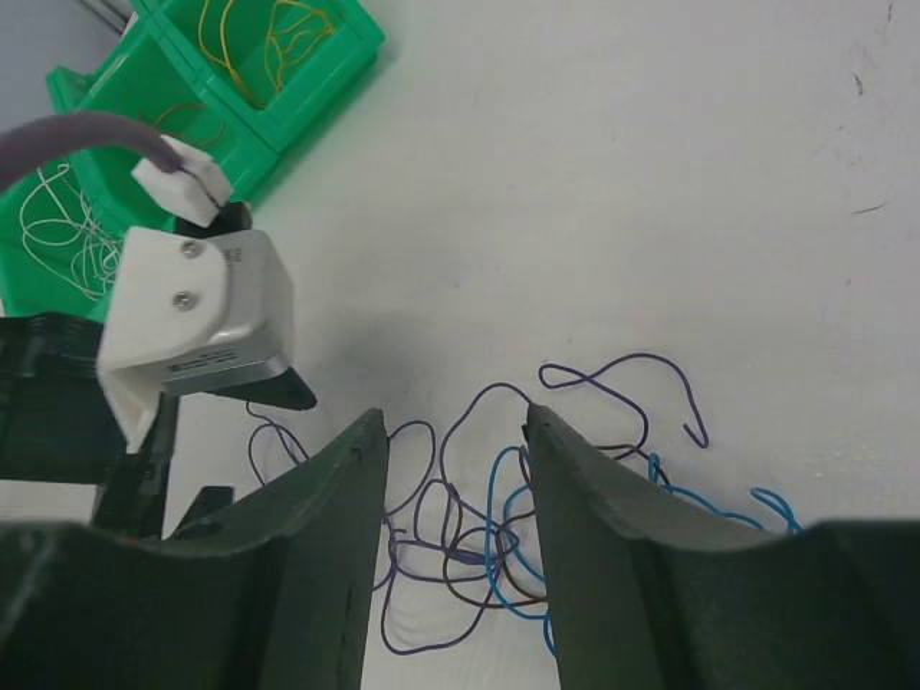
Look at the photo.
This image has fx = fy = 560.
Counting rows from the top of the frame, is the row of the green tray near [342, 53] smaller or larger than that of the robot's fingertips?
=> Smaller.
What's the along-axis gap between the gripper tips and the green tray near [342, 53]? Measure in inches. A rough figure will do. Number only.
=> 14
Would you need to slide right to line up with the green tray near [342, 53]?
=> Nope.
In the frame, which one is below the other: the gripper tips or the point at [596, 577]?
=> The point at [596, 577].
